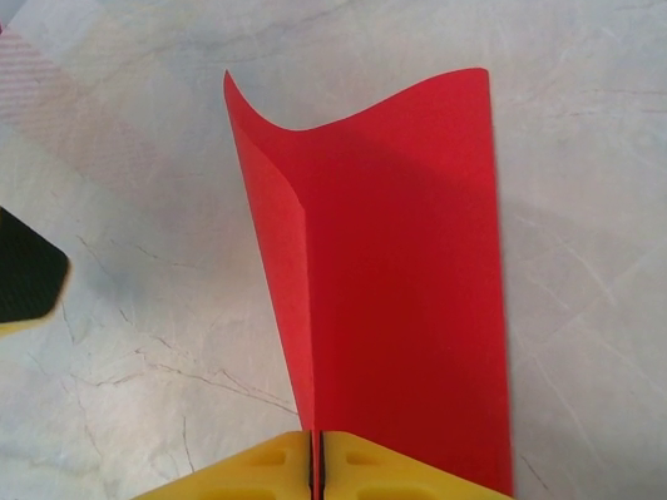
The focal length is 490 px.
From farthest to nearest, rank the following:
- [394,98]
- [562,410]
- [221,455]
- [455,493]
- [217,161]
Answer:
[217,161]
[394,98]
[221,455]
[562,410]
[455,493]

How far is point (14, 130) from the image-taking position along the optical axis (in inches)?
12.51

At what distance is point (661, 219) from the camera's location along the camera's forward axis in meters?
0.098

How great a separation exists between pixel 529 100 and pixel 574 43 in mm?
19

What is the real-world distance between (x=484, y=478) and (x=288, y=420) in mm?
47

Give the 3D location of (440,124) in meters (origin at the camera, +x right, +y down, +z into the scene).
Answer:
(0.028, -0.033, 0.134)

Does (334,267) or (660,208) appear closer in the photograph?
(660,208)

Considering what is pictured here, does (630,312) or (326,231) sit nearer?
(630,312)

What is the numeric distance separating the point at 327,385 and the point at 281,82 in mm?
119

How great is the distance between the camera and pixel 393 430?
0.101m

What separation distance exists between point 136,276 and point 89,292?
2.6 cm

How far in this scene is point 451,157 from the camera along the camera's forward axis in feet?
0.417

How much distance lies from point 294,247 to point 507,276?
5.9 cm

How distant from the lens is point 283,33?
20.0 cm

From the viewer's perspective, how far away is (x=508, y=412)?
0.308 feet

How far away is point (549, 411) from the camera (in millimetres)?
91

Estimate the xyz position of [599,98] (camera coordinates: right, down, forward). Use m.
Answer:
(0.061, -0.035, 0.117)

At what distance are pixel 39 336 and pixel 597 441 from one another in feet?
0.635

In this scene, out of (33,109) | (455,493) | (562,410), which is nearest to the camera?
(455,493)

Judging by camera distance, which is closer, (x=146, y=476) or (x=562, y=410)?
(x=562, y=410)

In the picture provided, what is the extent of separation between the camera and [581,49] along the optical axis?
4.94 inches

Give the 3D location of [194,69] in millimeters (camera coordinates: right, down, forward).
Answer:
(-63, -82, 225)

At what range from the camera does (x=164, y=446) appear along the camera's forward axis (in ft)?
0.433
